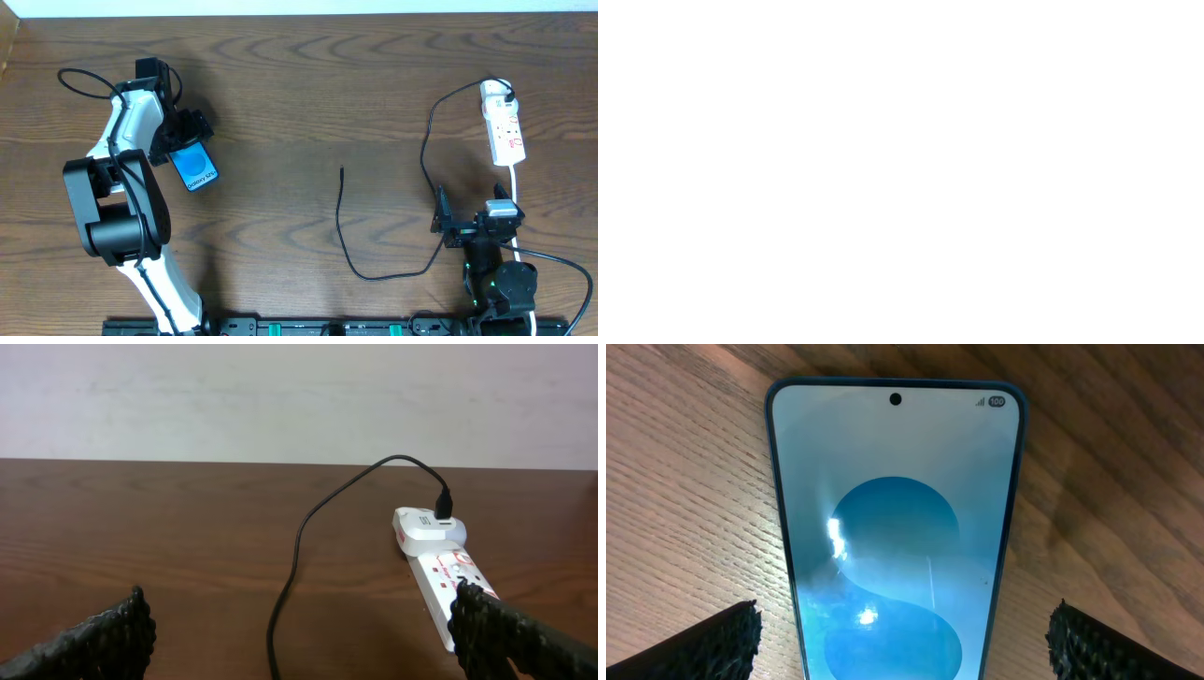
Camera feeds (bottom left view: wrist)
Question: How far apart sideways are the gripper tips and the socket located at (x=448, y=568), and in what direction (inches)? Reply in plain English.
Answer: Approximately 6.0 in to the right.

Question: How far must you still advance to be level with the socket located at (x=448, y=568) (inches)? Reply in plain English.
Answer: I'd say 7.1 in.

